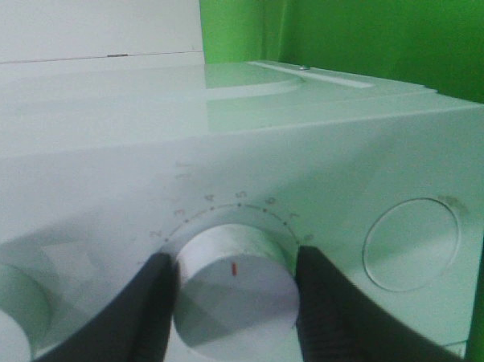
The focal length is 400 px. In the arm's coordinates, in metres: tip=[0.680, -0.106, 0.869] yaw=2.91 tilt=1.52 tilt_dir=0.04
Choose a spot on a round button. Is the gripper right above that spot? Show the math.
Round button: pixel (410, 246)
Going straight down, the gripper lands at: (227, 282)
Offset right in the picture ≈ -0.009 m (measured in the arm's xy plane; from this camera angle, the point appears right of the landing spot)
Offset up in the picture ≈ 0.004 m
Picture right, in the arm's axes = (cos(yaw), sin(yaw)) = (cos(2.91), sin(2.91)) = (-0.973, 0.230)
Picture up, in the arm's axes = (-sin(yaw), cos(yaw)) = (-0.230, -0.973)
Move = offset right × picture right + offset up × picture up = -0.009 × (-0.973, 0.230) + 0.004 × (-0.230, -0.973) = (0.008, -0.006) m
Goal = tip + move = (0.680, -0.106) + (0.008, -0.006) = (0.688, -0.112) m
Distance to move = √(0.008² + (-0.006)²) = 0.010 m
Lined up (within 0.02 m)? 0.010 < 0.02, so yes
